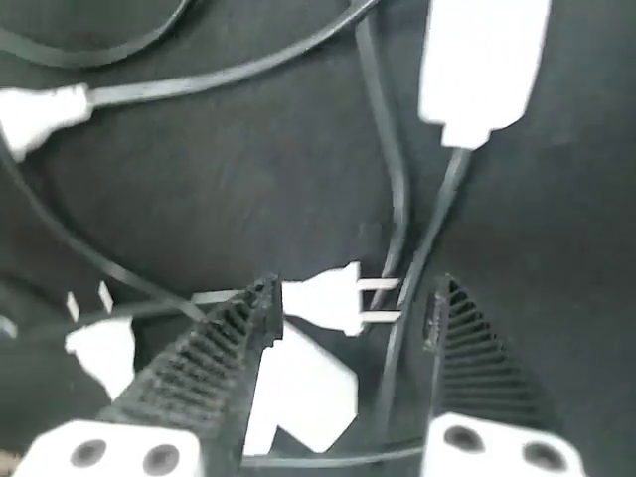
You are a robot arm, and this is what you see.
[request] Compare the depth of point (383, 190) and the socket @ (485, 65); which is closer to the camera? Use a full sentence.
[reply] Of point (383, 190) and the socket @ (485, 65), the camera is closer to the socket @ (485, 65).
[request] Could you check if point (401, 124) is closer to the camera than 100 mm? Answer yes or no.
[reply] No
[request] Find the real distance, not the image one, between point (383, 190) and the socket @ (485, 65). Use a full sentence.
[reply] A straight line from point (383, 190) to the socket @ (485, 65) would be 53 mm long.
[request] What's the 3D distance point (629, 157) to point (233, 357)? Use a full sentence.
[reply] Point (233, 357) lies at a distance from point (629, 157) of about 153 mm.
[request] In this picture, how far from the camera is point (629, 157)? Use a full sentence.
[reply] The distance between the lens and point (629, 157) is 159 mm.
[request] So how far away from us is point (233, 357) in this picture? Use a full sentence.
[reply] Along the camera's viewing axis, point (233, 357) is 99 mm out.
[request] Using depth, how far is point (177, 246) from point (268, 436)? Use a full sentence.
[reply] Between point (177, 246) and point (268, 436), the distance is 88 mm.
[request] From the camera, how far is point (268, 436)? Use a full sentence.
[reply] Point (268, 436) sits 189 mm from the camera.
